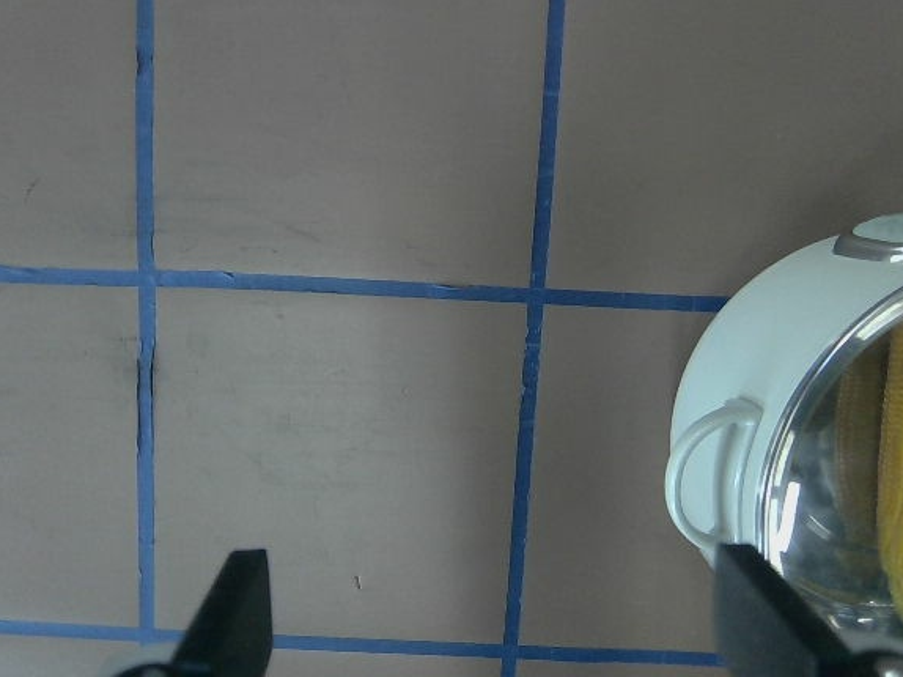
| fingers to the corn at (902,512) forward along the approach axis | 22.8 cm |
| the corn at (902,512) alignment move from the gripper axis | 24.6 cm to the right and 8.2 cm down |
